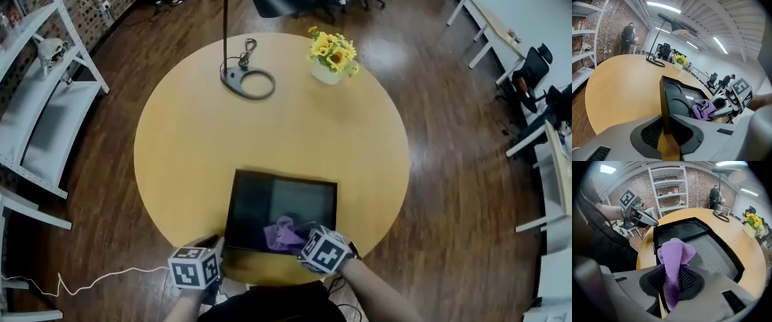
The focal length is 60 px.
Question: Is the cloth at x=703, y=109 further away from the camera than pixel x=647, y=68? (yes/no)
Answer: no

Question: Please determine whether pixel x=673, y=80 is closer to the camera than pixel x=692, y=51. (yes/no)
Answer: yes

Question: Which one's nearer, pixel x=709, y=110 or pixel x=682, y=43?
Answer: pixel x=709, y=110

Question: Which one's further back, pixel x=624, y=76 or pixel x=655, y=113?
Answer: pixel x=624, y=76

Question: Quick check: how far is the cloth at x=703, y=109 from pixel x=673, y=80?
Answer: 6.7 in

